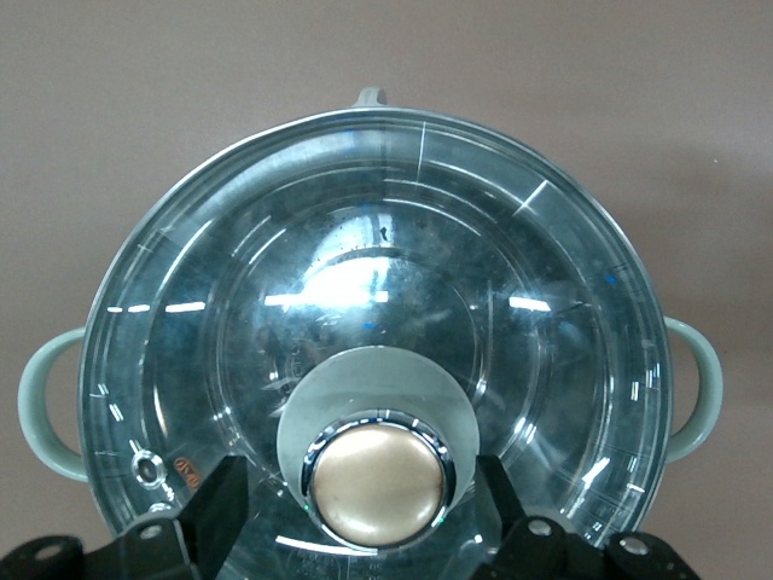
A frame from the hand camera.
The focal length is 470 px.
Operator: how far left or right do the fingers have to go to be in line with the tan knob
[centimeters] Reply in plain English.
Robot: 0.6 cm to the right to line up with the tan knob.
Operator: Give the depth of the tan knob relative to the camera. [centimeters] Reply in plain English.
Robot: 13.5 cm.
